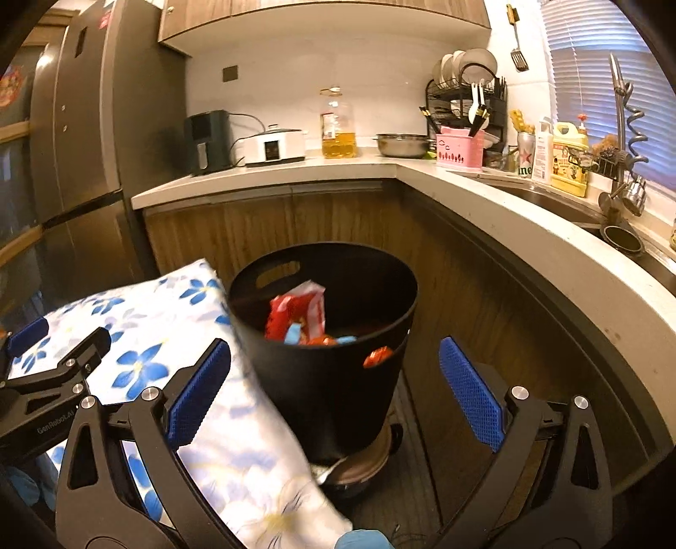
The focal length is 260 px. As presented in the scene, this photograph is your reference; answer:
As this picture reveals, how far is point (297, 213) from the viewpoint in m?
0.823

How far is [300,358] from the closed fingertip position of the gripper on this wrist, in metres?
0.090

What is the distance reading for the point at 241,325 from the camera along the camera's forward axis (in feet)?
0.725

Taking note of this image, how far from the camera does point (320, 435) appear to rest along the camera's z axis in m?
0.292

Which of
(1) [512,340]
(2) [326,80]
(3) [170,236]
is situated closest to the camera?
(1) [512,340]

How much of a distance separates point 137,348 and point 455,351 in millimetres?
387

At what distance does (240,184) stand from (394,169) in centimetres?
48.9

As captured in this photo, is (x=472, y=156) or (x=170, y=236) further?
(x=170, y=236)

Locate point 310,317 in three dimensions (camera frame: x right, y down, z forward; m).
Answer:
(-0.035, 0.071, 0.370)

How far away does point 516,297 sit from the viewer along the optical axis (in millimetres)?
276

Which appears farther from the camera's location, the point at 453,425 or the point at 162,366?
the point at 453,425

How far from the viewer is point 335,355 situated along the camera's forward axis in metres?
0.204

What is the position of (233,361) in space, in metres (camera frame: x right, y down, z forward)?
(-0.125, 0.115, 0.286)

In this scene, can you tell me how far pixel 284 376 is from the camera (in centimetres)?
22.4

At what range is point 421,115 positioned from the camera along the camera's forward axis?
114.4 cm

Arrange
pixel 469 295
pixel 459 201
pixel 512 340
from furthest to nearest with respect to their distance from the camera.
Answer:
pixel 469 295
pixel 459 201
pixel 512 340

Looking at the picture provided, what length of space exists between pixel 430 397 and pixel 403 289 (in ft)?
1.519

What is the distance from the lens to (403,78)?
3.428ft

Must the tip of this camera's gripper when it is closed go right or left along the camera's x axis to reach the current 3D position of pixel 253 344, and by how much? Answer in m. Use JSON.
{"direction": "left", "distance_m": 0.075}

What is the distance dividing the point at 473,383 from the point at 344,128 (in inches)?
44.38

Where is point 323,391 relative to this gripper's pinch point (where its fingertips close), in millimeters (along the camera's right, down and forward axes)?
(-12, 83, 102)

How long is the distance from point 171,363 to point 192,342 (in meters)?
0.048

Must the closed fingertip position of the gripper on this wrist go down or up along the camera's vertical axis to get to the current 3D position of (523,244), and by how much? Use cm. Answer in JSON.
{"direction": "up", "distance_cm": 6.3}

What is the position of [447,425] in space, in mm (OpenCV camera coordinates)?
(261, 362, 473)

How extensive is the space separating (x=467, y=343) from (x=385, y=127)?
115.8cm

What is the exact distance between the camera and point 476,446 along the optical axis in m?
0.333

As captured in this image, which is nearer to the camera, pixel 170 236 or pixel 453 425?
pixel 453 425
